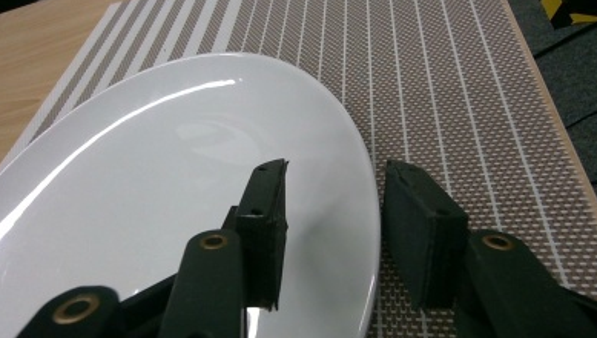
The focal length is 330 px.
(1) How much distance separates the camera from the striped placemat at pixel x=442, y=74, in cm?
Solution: 14 centimetres
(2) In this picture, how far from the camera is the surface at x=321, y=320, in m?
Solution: 0.08 metres
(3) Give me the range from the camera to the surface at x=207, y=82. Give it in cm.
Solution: 17 centimetres
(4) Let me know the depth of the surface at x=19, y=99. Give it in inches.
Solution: 10 inches
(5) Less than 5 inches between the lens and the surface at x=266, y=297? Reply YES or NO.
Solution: YES
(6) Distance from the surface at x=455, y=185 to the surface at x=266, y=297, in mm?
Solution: 78 millimetres
